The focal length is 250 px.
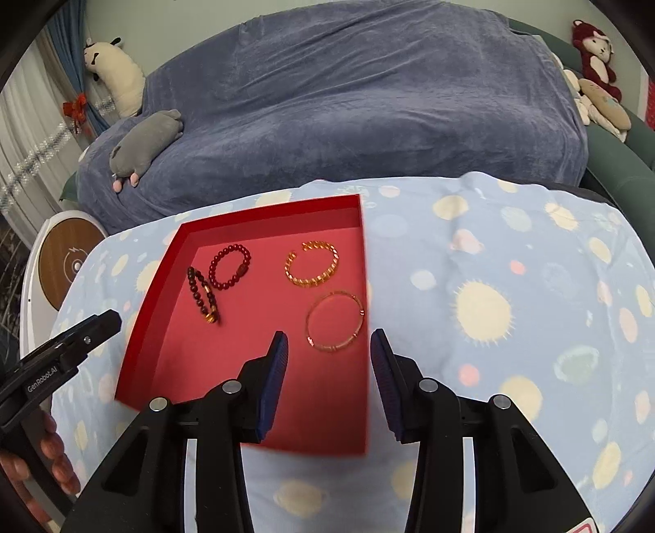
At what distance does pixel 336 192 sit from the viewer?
1.147 ft

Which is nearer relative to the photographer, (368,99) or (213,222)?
(213,222)

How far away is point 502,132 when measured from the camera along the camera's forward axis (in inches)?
22.50

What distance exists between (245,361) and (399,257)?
0.188 meters

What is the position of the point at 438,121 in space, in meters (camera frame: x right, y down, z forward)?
(0.328, -0.462, 0.608)

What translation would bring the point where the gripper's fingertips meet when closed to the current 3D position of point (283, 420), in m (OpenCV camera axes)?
(-0.038, 0.082, 0.054)

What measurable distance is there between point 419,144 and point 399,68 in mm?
434

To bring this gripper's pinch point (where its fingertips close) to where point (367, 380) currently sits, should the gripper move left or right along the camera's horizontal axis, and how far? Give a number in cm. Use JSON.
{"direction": "right", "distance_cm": 3.0}

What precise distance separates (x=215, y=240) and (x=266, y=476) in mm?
289

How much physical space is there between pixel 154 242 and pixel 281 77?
2.966ft

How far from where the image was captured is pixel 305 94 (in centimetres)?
83.8

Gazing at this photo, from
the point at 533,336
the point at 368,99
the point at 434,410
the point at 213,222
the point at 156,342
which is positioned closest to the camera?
the point at 434,410

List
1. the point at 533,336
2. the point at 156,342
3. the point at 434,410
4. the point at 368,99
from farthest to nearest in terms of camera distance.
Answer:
the point at 368,99, the point at 156,342, the point at 533,336, the point at 434,410

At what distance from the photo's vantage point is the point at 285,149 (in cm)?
69.6

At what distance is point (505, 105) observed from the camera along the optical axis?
583mm

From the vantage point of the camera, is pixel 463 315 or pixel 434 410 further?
pixel 463 315

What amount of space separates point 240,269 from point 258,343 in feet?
0.314

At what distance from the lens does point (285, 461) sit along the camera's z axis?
16.1 cm

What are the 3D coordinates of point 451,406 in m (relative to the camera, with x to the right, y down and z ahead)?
(0.038, 0.040, 0.064)

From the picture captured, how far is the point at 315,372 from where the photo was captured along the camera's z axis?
20.4 cm

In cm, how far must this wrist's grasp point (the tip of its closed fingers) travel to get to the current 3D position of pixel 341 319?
10.2

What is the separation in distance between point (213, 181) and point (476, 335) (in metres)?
0.860

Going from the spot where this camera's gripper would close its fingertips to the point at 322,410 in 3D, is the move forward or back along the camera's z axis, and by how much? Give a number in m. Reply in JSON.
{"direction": "forward", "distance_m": 0.054}

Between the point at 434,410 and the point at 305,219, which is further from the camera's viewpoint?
the point at 305,219

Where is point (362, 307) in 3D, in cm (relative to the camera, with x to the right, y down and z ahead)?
(3.1, 2.9, 23.1)

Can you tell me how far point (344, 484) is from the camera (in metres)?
0.144

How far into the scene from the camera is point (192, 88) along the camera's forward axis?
92.2 centimetres
